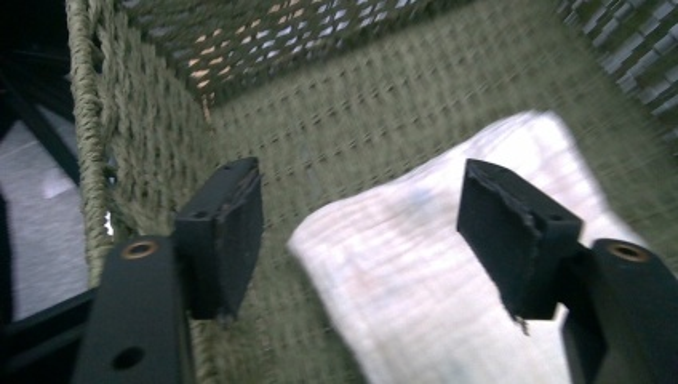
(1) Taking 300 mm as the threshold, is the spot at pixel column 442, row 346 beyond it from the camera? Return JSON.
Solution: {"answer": false}
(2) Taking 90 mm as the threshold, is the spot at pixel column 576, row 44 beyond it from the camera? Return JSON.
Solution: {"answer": true}
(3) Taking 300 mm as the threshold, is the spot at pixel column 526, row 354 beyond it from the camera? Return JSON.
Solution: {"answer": false}
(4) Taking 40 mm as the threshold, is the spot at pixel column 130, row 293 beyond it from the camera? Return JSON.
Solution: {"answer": true}
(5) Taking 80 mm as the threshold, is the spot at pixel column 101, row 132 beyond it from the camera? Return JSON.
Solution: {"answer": true}
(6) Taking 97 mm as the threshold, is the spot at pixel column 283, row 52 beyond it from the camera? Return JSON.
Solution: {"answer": true}
